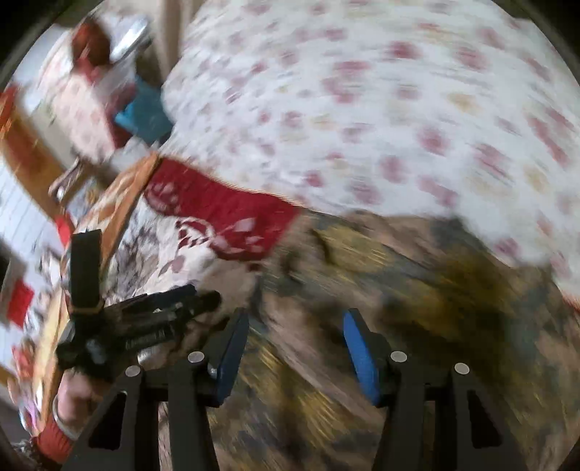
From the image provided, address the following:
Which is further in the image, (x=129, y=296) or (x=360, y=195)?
(x=129, y=296)

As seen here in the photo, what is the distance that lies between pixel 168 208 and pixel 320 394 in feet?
1.423

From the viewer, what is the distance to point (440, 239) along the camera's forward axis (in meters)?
0.188

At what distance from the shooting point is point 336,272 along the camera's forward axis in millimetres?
201

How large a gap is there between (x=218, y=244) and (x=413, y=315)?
0.263 m

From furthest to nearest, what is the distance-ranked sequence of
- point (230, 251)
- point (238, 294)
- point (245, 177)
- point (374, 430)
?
point (245, 177)
point (230, 251)
point (238, 294)
point (374, 430)

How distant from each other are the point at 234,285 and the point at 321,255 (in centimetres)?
10.6

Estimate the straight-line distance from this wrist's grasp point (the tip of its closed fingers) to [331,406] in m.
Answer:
0.075

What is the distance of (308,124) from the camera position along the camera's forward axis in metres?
0.273

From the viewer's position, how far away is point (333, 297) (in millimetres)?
186

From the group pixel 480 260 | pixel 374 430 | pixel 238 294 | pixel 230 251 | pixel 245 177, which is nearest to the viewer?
pixel 374 430

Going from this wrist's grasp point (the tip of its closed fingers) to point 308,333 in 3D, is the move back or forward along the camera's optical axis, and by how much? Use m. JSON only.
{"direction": "forward", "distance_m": 0.038}

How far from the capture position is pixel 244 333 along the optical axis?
0.349 ft

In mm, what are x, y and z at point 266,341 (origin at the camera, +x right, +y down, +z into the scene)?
(-21, 72, 178)

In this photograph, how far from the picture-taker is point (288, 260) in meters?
0.225

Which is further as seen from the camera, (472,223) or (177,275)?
(177,275)

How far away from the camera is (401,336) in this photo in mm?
148

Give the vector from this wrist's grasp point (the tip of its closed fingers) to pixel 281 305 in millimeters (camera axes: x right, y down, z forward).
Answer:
(-9, 6, 60)

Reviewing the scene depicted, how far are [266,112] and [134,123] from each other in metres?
0.704

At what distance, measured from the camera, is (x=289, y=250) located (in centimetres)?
23.4

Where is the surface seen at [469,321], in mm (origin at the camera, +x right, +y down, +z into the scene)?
(146, 54, 134)

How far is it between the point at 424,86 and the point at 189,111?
0.584m

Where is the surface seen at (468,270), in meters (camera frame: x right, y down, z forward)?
(0.167, 0.014, 0.162)

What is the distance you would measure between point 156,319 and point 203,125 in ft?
1.624

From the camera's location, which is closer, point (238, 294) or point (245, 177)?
point (238, 294)

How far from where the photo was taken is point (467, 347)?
120mm

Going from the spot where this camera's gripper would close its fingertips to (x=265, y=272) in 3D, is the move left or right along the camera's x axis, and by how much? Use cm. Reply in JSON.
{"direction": "left", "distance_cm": 2.7}
